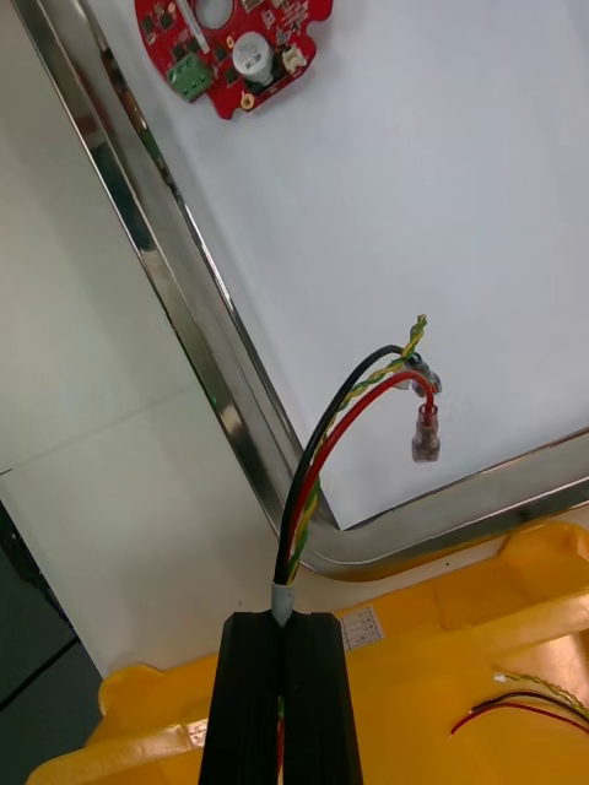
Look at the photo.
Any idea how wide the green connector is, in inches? The real-world width of the green connector is close to 0.7 inches.
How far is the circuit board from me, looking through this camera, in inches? In camera coordinates, the circuit board has a depth of 7.7 inches.
